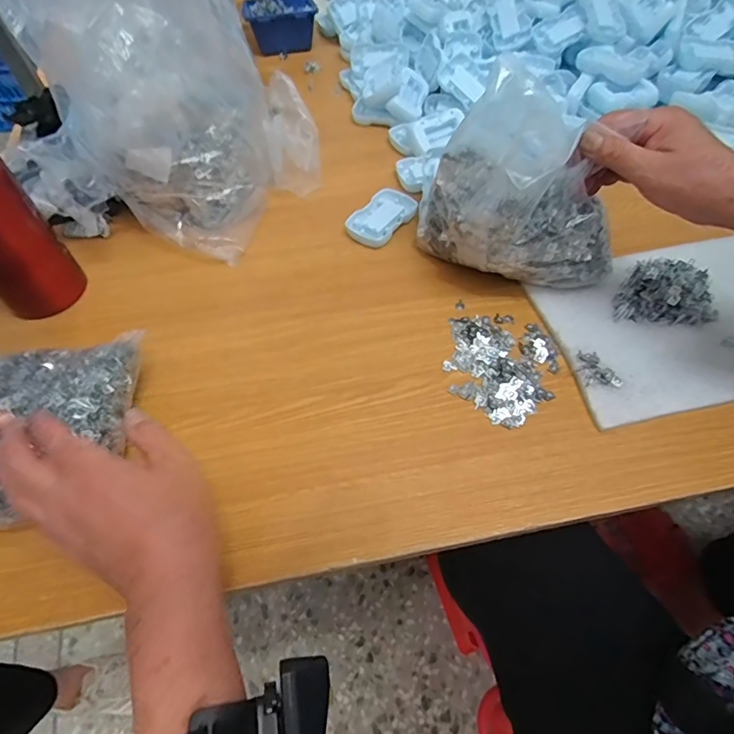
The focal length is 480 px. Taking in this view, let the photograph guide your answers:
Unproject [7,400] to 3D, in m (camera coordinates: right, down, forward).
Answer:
(-0.285, 0.026, 0.377)

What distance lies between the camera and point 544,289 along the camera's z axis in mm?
497

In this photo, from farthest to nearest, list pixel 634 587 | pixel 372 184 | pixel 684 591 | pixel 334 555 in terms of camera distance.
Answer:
pixel 684 591 → pixel 372 184 → pixel 634 587 → pixel 334 555

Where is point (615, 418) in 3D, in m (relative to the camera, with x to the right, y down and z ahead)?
(0.221, 0.046, 0.424)

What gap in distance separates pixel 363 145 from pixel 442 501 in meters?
0.522

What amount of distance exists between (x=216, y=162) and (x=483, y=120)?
293mm

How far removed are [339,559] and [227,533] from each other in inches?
3.58

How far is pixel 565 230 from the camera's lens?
16.79 inches

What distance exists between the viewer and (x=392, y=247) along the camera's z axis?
0.560 metres

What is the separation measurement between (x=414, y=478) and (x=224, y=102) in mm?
456

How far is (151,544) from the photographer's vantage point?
269mm

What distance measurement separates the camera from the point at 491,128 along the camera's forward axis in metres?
0.439

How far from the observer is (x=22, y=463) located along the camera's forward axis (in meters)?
0.300

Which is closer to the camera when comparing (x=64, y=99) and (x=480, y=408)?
(x=480, y=408)

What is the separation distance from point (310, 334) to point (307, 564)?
0.224 m

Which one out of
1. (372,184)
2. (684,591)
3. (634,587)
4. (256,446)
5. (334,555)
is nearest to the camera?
(334,555)

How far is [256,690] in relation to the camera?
953 millimetres

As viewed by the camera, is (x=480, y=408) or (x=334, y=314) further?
(x=334, y=314)

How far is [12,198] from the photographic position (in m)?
0.443

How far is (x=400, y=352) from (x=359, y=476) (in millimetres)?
136

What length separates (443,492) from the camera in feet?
1.291

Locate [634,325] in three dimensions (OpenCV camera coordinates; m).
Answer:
(0.267, -0.041, 0.474)

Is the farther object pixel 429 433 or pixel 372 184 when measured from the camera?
pixel 372 184
